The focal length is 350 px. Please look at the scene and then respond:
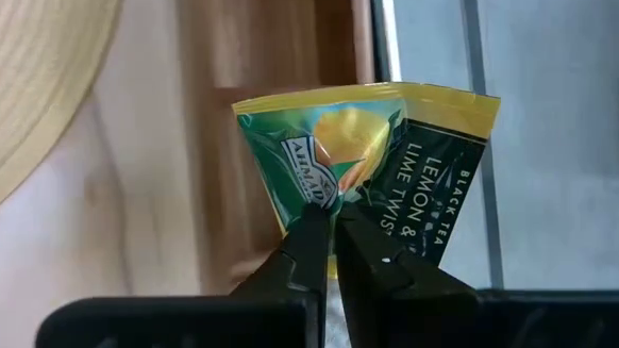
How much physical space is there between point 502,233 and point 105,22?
1.615 m

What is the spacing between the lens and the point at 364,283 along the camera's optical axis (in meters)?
0.072

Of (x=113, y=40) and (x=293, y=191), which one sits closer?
(x=293, y=191)

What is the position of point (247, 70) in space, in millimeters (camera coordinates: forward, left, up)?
(183, 33, 55)

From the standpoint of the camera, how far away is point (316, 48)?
19.7 cm

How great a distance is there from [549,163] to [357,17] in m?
1.729

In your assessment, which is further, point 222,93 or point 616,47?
point 616,47

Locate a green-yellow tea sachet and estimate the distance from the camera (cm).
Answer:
[364,162], 11.2 cm

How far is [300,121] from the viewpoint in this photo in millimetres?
111

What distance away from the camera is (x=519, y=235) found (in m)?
1.503

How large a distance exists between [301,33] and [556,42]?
1.838m

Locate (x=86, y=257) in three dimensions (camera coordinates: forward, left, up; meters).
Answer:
(0.157, 0.102, -0.038)

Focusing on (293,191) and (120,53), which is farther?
(120,53)

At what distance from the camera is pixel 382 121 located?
0.373 feet

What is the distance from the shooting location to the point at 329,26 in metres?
0.198

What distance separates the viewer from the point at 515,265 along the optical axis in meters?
1.500

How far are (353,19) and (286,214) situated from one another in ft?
0.459

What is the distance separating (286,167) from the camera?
11.1cm
